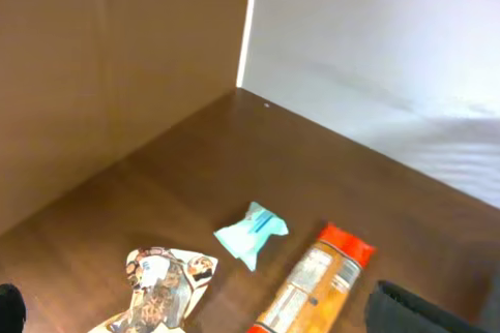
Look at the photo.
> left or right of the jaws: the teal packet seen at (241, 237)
right
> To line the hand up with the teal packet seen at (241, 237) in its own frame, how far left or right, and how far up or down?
right by 5.7 centimetres and down by 23.8 centimetres
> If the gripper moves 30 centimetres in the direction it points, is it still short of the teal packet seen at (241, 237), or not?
yes
